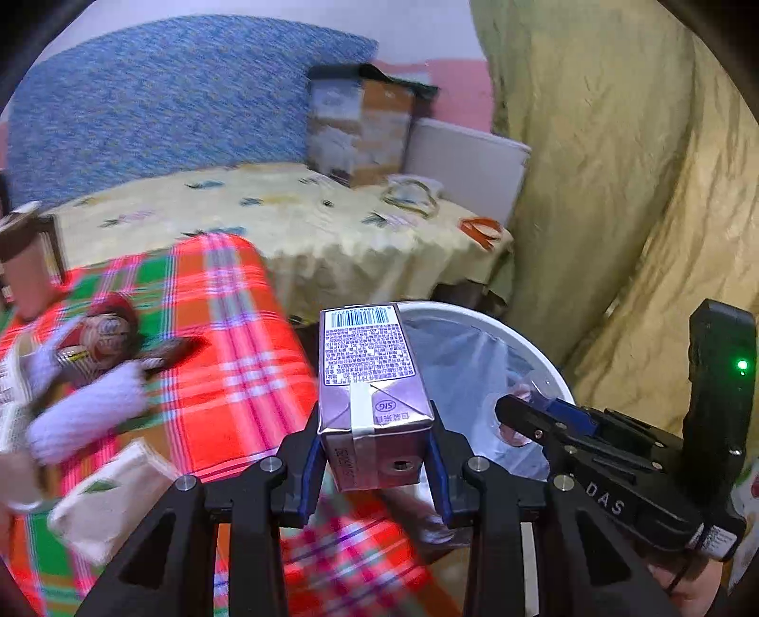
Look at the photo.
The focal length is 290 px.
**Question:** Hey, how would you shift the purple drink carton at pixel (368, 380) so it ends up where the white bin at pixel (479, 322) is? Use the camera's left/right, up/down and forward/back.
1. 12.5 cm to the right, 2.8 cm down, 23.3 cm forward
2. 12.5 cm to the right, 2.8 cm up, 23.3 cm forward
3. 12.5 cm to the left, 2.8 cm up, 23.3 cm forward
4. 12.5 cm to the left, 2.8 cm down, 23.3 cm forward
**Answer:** 2

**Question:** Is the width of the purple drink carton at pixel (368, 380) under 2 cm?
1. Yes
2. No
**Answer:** 2

